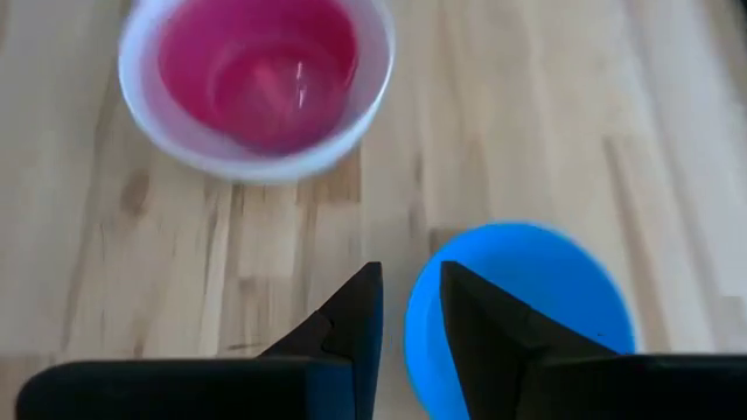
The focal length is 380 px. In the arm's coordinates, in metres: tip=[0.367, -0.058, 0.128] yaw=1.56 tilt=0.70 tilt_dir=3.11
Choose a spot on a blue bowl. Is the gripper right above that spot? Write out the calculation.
Blue bowl: pixel (519, 254)
Spot straight below the gripper: (388, 315)
Error right in the image ≈ 0.081 m
Error up in the image ≈ 0.035 m
Image right, in the arm's axes = (cos(yaw), sin(yaw)) = (cos(1.56), sin(1.56)) = (0.011, 1.000)
Image up, in the arm's axes = (-sin(yaw), cos(yaw)) = (-1.000, 0.011)
Move = error right × image right + error up × image up = 0.081 × (0.011, 1.000) + 0.035 × (-1.000, 0.011) = (-0.034, 0.081) m
Target = tip + move = (0.367, -0.058) + (-0.034, 0.081) = (0.333, 0.023) m
Distance to move = √((-0.034)² + 0.081²) = 0.088 m
Lined up (within 0.02 m)? 0.088 ≥ 0.02, so no
